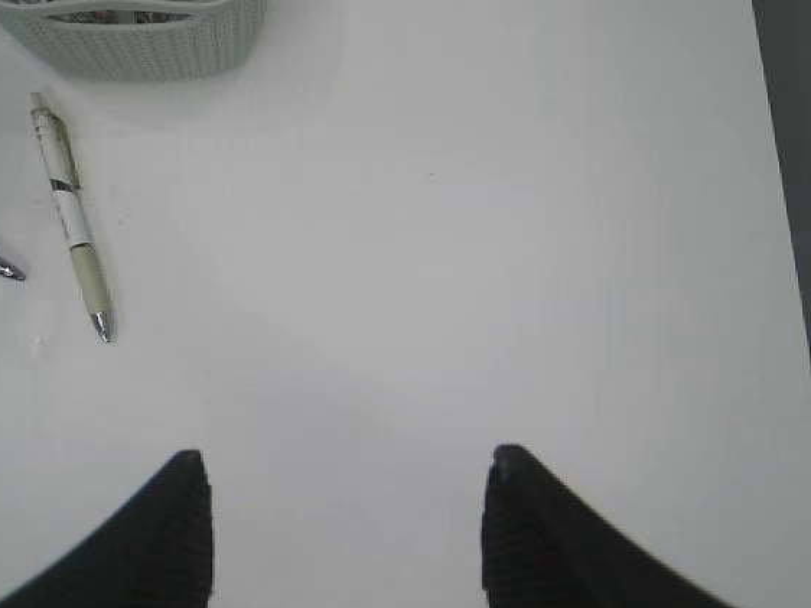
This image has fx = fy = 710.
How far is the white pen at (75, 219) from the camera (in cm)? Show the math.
Physical size ~ 15.1 cm
Edge pixels: (41, 94), (109, 342)
Size in the image = sqrt((109 - 41)**2 + (342 - 94)**2) = 257 px
Distance from the camera = focal length * physical size / size in the image = 710 * 15.1 / 257 = 41.7 cm
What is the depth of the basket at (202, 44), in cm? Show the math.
Physical size ~ 12.1 cm
Edge pixels: (20, 40), (254, 40)
Size in the image = 254 - 20 = 234 px
Distance from the camera = focal length * physical size / size in the image = 710 * 12.1 / 234 = 36.7 cm
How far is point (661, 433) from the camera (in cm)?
41.7
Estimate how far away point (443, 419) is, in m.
0.406
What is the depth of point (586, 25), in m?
0.454
